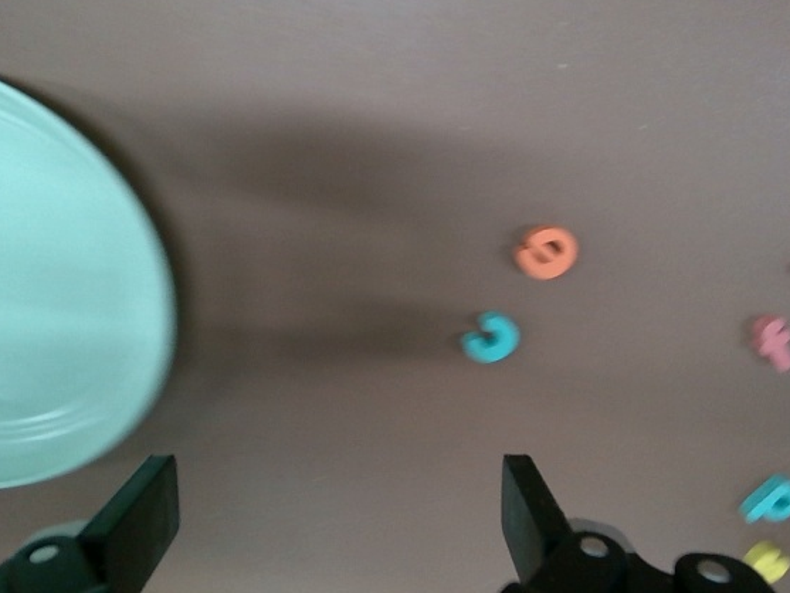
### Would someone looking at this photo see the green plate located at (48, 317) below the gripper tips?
no

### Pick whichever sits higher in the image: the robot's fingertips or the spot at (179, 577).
the robot's fingertips

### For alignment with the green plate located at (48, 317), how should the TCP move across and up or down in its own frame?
left: 0.142 metres and up: 0.027 metres

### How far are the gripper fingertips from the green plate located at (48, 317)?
0.172 metres

